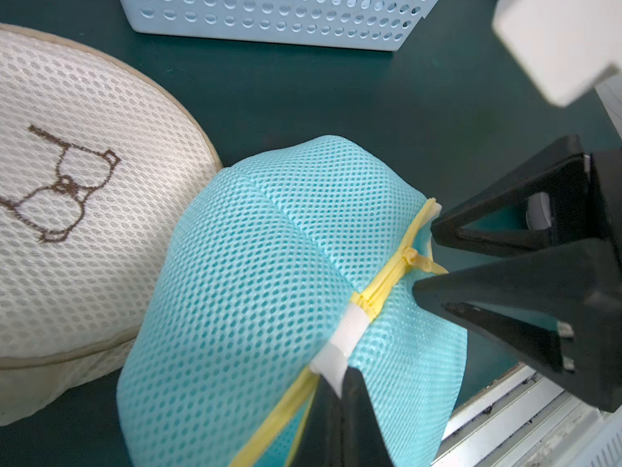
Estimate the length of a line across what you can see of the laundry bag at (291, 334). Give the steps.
True size ≈ 11.8 cm
Edges: (291, 147), (291, 446)
Size in the image = 446 - 147 = 299 px
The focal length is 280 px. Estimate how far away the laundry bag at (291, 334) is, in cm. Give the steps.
Depth = focal length × true size / size in the image = 280 × 11.8 / 299 = 11.1 cm
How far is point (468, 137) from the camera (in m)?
0.344
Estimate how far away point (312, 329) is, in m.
0.097
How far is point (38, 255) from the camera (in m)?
0.126
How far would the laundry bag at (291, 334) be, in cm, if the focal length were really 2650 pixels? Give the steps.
Depth = focal length × true size / size in the image = 2650 × 11.8 / 299 = 104.6 cm
